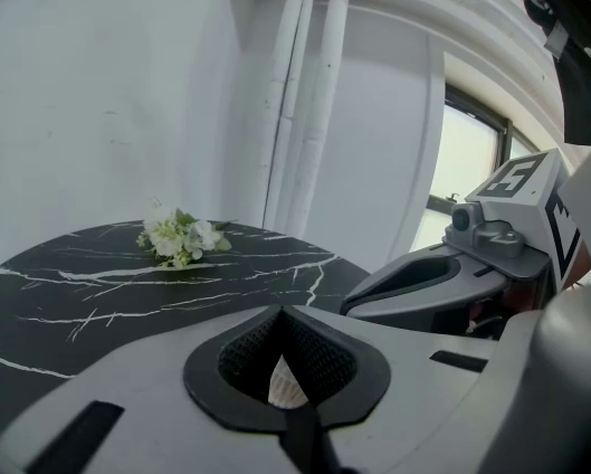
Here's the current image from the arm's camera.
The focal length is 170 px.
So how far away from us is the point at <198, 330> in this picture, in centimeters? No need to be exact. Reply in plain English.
The distance from the camera to the point at <198, 330> is 7 cm.

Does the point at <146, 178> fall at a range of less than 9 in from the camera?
no

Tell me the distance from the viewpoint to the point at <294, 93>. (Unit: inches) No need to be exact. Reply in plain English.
Measured from the camera, the point at <294, 93> is 20 in away.

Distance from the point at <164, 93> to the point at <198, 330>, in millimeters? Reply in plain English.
The straight-line distance between the point at <198, 330> and the point at <164, 93> is 658 mm.

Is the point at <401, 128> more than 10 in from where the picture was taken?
yes

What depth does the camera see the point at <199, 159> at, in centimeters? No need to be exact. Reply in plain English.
Measured from the camera, the point at <199, 159> is 60 cm away.

